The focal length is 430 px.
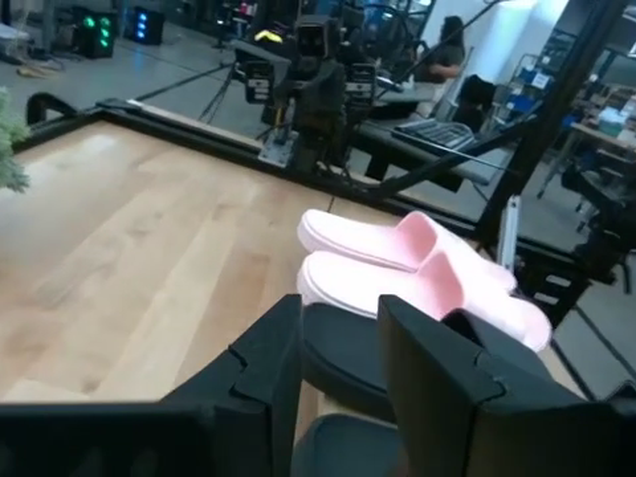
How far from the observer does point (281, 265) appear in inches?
19.99

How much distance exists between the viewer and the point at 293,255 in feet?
1.760

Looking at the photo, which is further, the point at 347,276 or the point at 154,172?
the point at 154,172

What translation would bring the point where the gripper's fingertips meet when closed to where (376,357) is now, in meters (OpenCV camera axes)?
(0.033, 0.060, 0.182)

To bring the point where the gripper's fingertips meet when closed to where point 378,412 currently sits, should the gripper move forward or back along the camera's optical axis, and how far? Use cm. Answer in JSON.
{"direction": "forward", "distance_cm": 15.5}

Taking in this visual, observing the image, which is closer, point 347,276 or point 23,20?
point 347,276

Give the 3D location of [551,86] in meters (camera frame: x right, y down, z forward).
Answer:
(0.371, -0.241, 0.689)

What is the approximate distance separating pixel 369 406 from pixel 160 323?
0.631ft

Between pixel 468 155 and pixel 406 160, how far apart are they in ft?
1.163

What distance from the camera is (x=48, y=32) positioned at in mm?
3753

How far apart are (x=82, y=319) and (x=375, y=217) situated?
51.2 cm

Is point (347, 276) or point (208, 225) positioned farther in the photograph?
point (208, 225)

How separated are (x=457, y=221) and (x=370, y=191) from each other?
0.180 m

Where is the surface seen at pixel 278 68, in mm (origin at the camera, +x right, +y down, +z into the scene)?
(-53, -227, 571)

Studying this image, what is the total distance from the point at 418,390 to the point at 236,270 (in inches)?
15.81

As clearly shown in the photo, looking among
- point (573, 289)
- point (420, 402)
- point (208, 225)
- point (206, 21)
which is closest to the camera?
point (420, 402)

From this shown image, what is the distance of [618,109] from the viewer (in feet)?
12.389

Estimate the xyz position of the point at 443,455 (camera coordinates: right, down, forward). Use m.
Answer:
(0.021, 0.036, 0.070)

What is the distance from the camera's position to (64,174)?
1.738ft

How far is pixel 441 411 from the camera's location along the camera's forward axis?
2.78 inches

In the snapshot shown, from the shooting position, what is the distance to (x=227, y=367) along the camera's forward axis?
0.067 m

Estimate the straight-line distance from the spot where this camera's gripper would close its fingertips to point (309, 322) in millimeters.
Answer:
197

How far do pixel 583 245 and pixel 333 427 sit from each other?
2.671 feet

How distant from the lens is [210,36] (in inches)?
186.75

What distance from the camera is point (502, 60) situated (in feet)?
10.875

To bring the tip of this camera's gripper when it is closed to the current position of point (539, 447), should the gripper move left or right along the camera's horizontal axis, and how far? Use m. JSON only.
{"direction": "right", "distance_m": 0.017}

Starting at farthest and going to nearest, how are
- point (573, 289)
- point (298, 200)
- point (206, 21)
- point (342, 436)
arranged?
point (206, 21) → point (573, 289) → point (298, 200) → point (342, 436)
